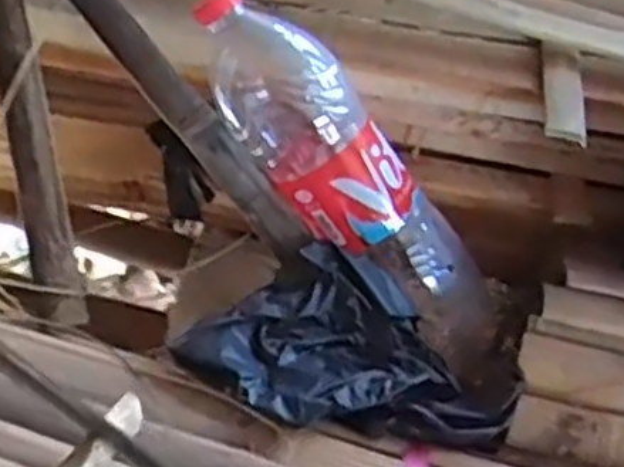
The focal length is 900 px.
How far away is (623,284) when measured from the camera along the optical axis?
60.4 cm

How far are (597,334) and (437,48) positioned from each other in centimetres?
22.5

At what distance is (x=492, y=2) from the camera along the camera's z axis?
625 millimetres

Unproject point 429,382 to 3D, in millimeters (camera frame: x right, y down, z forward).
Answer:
(72, 89, 543)

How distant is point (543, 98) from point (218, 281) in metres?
0.305

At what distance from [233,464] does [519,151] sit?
1.049 ft

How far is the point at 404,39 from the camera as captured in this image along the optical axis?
0.634 meters

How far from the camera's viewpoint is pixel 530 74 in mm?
627

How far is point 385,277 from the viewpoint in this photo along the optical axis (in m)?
0.602

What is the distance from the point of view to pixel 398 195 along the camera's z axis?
61.3cm

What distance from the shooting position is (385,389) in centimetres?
53.4

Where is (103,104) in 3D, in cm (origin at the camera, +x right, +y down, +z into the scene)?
(-16.6, -10.4, 71.4)

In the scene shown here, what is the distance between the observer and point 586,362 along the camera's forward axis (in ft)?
1.862

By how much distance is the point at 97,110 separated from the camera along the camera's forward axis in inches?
28.20

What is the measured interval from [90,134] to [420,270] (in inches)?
11.48

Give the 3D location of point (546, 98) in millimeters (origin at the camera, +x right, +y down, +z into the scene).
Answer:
(160, -92, 598)

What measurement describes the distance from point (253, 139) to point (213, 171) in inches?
1.37
